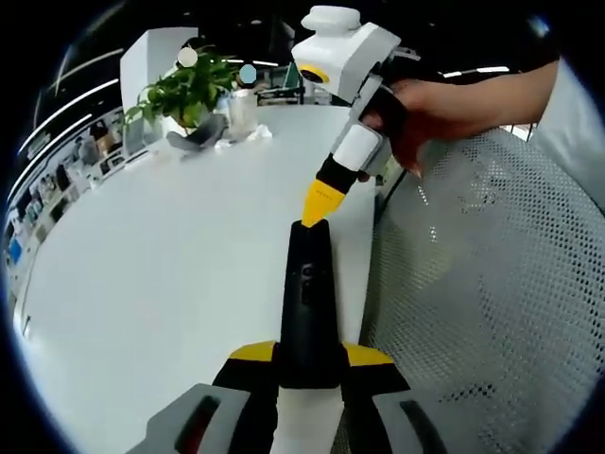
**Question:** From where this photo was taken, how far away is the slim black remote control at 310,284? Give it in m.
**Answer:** 0.141 m

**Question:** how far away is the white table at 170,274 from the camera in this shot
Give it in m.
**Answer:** 0.160 m

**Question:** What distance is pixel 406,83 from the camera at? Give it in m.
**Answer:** 0.097 m

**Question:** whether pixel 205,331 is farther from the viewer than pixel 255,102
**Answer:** No

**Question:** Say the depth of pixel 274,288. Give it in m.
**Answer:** 0.156 m

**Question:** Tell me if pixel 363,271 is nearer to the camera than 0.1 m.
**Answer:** No

